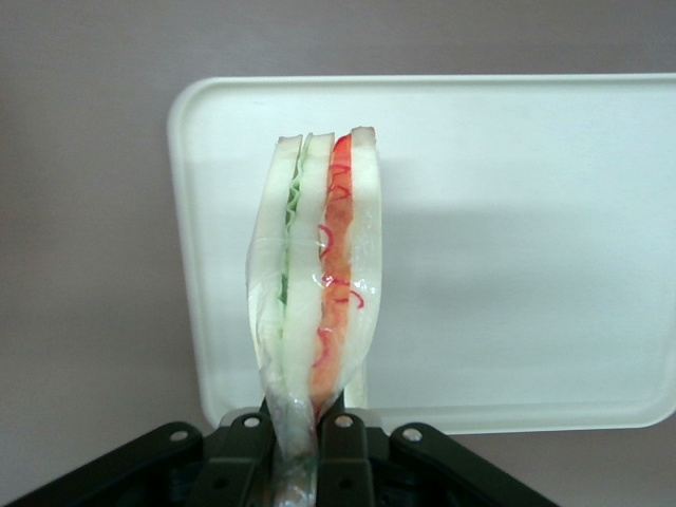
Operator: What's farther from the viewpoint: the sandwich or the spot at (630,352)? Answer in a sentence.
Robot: Ranking the sandwich and the spot at (630,352) by depth, the farther comes out as the spot at (630,352).
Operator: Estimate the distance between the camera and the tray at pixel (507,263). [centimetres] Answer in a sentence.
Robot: The scene depth at the tray at pixel (507,263) is 29.8 cm.
